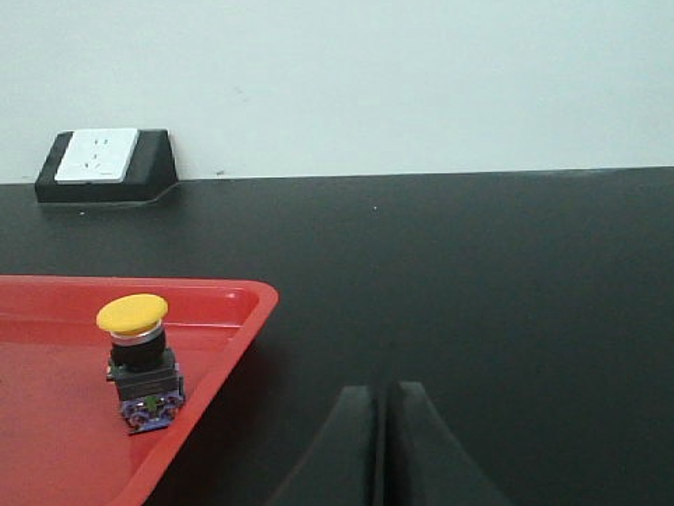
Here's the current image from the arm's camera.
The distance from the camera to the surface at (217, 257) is 0.68m.
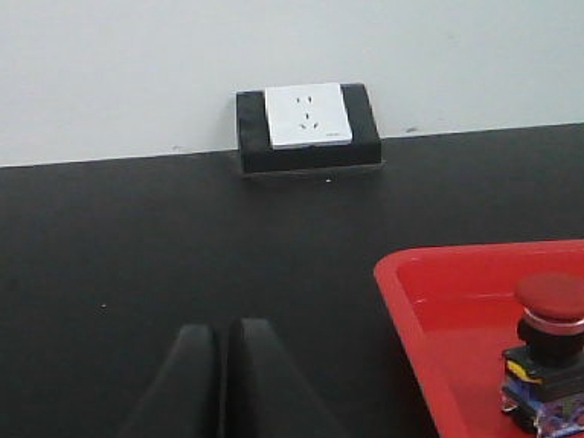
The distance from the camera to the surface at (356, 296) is 0.53m.
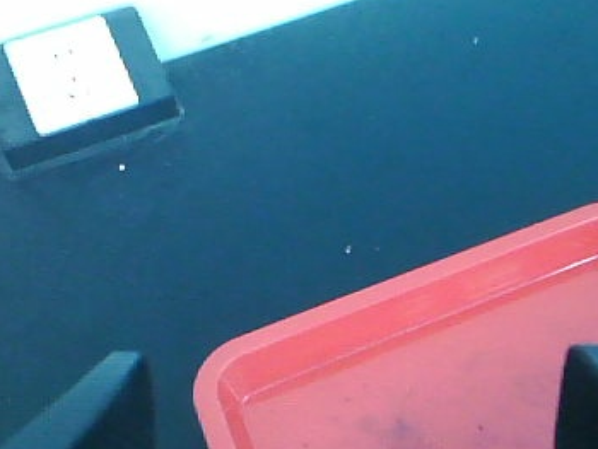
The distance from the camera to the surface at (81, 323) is 0.60m.
